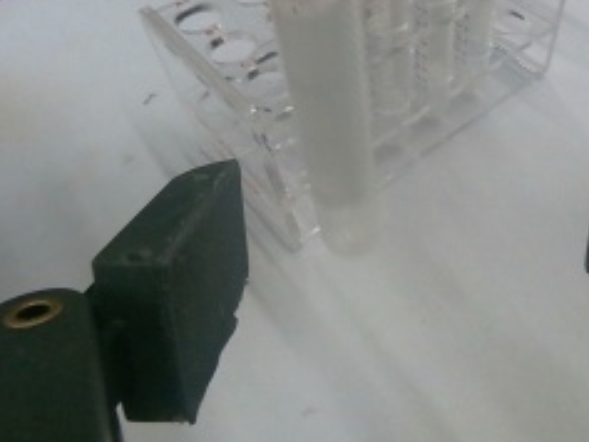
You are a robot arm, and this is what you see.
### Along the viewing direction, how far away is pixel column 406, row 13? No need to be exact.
Close to 0.18 metres.

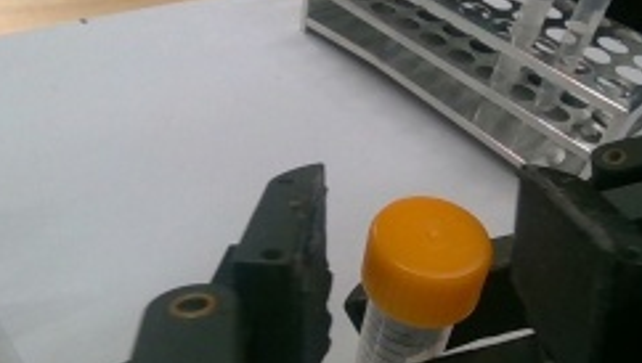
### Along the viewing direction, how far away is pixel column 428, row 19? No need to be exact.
Close to 0.39 metres.

